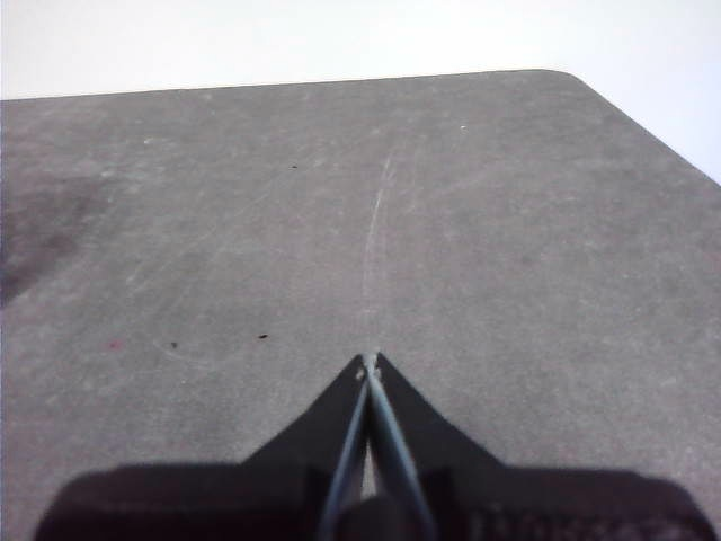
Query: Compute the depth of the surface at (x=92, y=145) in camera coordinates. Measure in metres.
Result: The surface at (x=92, y=145) sits 0.553 m from the camera.
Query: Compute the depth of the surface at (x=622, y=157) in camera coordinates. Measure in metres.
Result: The surface at (x=622, y=157) sits 0.483 m from the camera.
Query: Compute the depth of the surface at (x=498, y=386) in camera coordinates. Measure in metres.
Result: The surface at (x=498, y=386) sits 0.266 m from the camera.
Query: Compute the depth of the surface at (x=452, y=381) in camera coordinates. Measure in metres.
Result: The surface at (x=452, y=381) sits 0.269 m from the camera.
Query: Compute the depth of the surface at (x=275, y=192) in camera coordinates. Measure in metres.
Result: The surface at (x=275, y=192) sits 0.454 m from the camera.
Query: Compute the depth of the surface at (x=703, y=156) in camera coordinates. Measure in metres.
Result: The surface at (x=703, y=156) sits 0.757 m from the camera.
